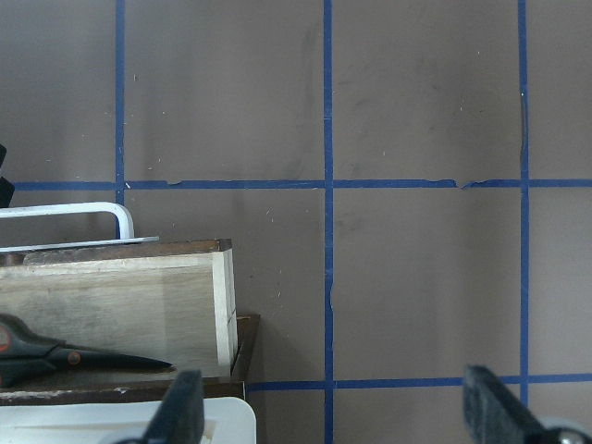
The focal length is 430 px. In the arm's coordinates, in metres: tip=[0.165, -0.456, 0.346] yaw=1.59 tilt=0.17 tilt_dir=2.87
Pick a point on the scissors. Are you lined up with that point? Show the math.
Scissors: at (30, 355)
Going straight down, the gripper lands at: (297, 290)
Error right in the picture ~ -0.222 m
Error up in the picture ~ -0.034 m
Picture right, in the arm's axes = (cos(yaw), sin(yaw)) = (cos(1.59), sin(1.59)) = (-0.019, 1.000)
Picture up, in the arm's axes = (-sin(yaw), cos(yaw)) = (-1.000, -0.019)
Move = error right * picture right + error up * picture up = -0.222 * (-0.019, 1.000) + (-0.034) * (-1.000, -0.019) = (0.038, -0.221) m
Target = tip + move = (0.165, -0.456) + (0.038, -0.221) = (0.203, -0.677) m
Distance to move = sqrt(0.038**2 + (-0.221)**2) = 0.224 m
Lined up (within 0.02 m)? 0.224 >= 0.02, so no
